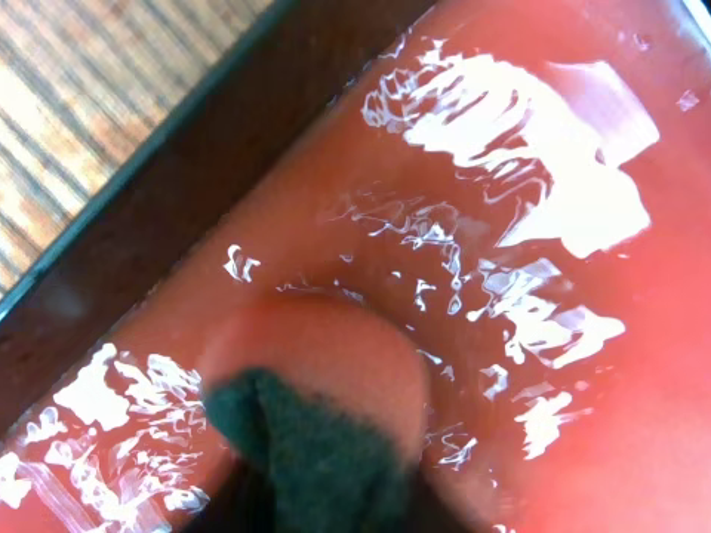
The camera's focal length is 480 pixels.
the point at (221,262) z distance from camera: 8 cm
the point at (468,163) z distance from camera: 8 cm
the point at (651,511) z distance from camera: 10 cm
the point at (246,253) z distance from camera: 8 cm
